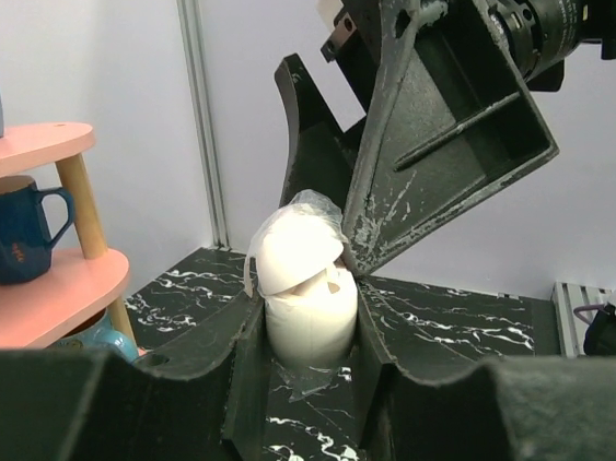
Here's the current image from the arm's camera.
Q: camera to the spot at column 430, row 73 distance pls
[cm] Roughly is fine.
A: 14 cm.
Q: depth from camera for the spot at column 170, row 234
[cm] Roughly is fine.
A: 91 cm.
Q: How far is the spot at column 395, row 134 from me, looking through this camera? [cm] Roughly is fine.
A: 14 cm.
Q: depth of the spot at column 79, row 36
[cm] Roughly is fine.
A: 66 cm.
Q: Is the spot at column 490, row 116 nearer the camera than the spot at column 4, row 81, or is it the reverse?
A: The spot at column 490, row 116.
